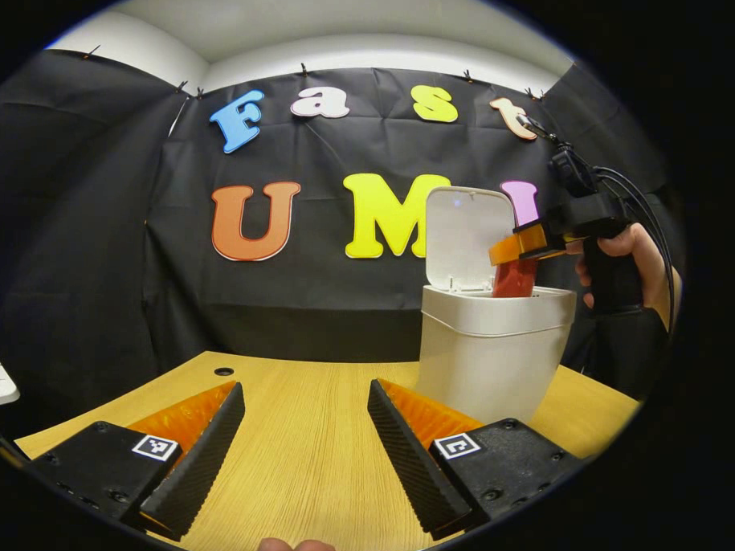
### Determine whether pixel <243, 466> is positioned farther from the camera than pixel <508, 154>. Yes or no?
no

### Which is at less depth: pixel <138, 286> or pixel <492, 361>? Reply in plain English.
Pixel <492, 361> is closer.

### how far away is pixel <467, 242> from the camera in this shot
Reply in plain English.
Roughly 40.5cm.

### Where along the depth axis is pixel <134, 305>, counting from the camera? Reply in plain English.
51.4cm.

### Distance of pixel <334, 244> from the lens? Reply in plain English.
Depth: 69.4cm.

